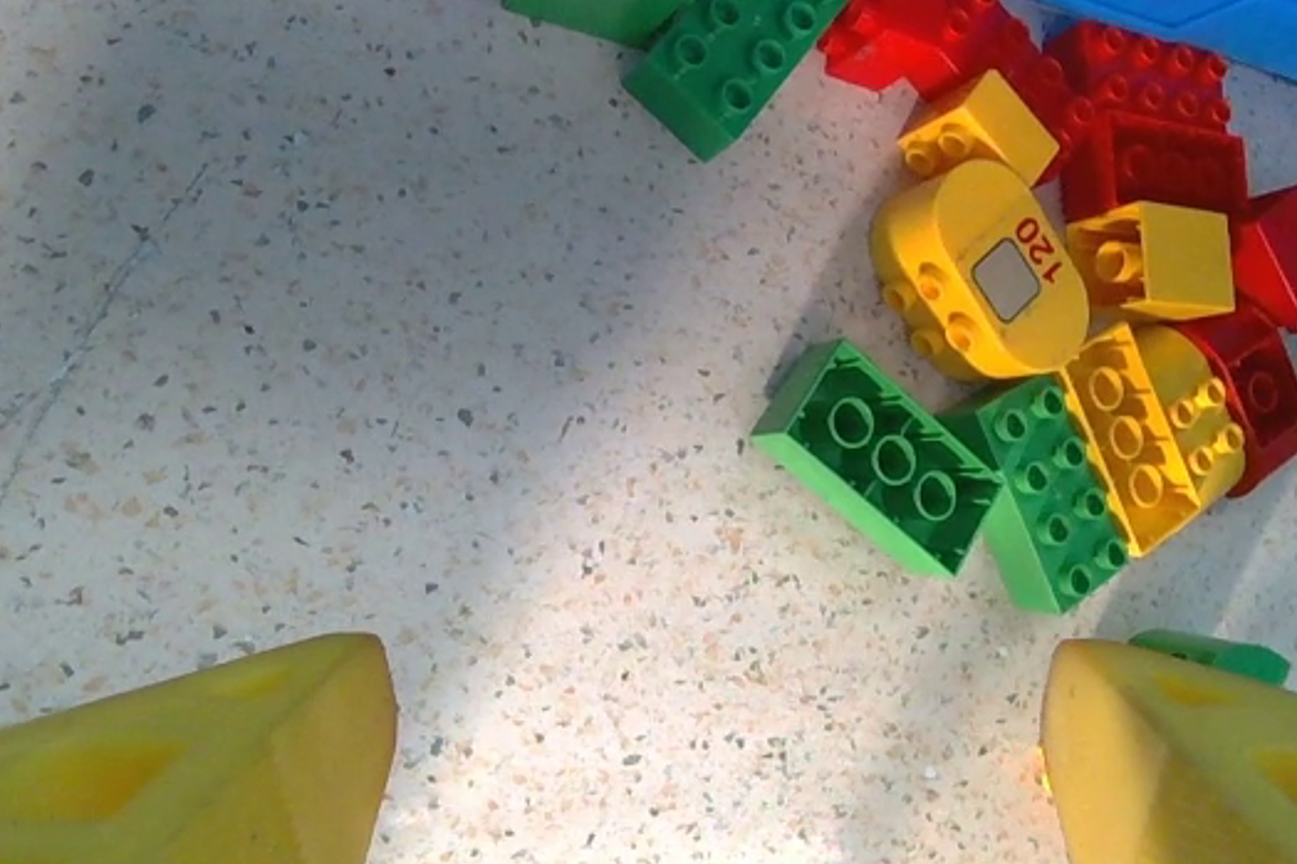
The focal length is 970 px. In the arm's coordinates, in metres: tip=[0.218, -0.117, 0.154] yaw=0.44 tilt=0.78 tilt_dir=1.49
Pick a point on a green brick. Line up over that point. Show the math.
Green brick: pixel (882, 459)
Where the gripper would land: (441, 584)
Error right in the image ≈ 0.113 m
Error up in the image ≈ 0.031 m
Image right, in the arm's axes = (cos(yaw), sin(yaw)) = (cos(0.44), sin(0.44)) = (0.905, 0.426)
Image up, in the arm's axes = (-sin(yaw), cos(yaw)) = (-0.426, 0.905)
Move = error right * image right + error up * image up = 0.113 * (0.905, 0.426) + 0.031 * (-0.426, 0.905) = (0.089, 0.076) m
Goal = tip + move = (0.218, -0.117) + (0.089, 0.076) = (0.307, -0.041) m
Length of the move = sqrt(0.089^2 + 0.076^2) = 0.117 m
Lined up before moving (within 0.02 m)? 0.117 >= 0.02, so no
